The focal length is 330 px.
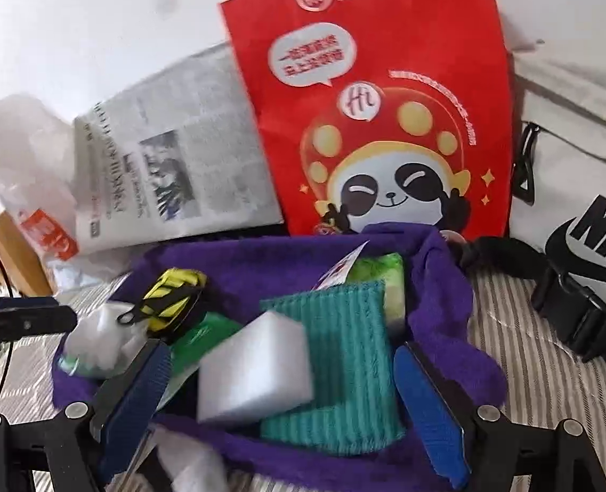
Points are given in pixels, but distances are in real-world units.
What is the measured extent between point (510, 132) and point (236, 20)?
249mm

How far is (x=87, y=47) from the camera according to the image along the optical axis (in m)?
0.343

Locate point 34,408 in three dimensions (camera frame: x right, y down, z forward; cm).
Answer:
(-30.0, 18.3, 24.2)

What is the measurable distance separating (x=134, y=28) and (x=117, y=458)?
0.469 meters

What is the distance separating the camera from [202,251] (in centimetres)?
36.5

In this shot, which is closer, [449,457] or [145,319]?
[449,457]

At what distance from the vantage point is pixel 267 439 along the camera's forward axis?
0.586 ft

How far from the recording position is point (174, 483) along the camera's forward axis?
147 millimetres

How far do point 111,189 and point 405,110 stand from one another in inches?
13.89

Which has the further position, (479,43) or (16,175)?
(16,175)

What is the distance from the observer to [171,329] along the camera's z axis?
277 mm

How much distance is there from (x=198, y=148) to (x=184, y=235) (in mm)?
110

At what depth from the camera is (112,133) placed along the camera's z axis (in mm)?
344

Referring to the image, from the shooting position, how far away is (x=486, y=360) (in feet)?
0.536

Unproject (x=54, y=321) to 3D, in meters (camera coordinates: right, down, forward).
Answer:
(-0.157, 0.047, 0.160)

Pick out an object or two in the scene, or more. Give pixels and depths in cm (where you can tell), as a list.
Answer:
- sponge [255,374]: 16.5 cm
- teal cloth [340,363]: 19.6 cm
- striped bedding [570,406]

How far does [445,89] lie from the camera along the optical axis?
220mm

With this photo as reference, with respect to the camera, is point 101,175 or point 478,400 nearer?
point 478,400
